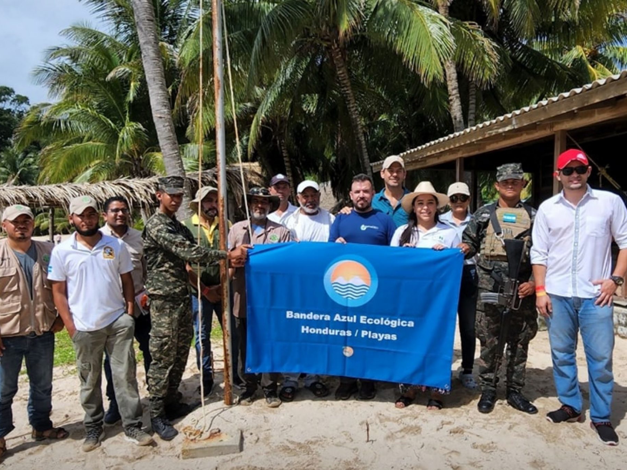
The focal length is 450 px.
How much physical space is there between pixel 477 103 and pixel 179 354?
13406mm

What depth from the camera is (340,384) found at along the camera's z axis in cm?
416

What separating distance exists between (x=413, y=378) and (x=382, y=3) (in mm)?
8397

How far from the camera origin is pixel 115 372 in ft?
10.9

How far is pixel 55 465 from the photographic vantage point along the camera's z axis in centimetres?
309

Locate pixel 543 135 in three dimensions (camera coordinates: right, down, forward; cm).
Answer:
(354, -153, 696)

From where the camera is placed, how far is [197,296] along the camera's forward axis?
418 centimetres

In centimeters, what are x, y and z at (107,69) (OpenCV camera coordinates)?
(-690, -556, 1495)

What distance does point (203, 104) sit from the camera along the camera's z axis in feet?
39.9

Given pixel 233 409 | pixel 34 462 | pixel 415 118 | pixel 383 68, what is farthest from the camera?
pixel 415 118

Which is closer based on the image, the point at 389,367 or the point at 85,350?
the point at 85,350

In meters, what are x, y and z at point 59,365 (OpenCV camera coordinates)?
(-3.07, 1.58, 5.38)

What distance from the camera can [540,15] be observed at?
37.9 feet

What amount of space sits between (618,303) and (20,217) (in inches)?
278

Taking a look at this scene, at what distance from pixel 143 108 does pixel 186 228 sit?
13.8 meters

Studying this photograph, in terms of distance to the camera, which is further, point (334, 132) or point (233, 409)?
point (334, 132)

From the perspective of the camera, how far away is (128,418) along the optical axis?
11.0ft

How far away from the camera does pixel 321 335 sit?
3839 mm

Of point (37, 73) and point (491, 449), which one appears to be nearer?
point (491, 449)

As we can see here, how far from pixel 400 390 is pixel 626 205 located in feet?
25.5

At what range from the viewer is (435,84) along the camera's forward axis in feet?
43.4

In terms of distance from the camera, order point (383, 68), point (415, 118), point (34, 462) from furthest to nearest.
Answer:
point (415, 118) → point (383, 68) → point (34, 462)

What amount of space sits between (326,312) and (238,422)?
113cm
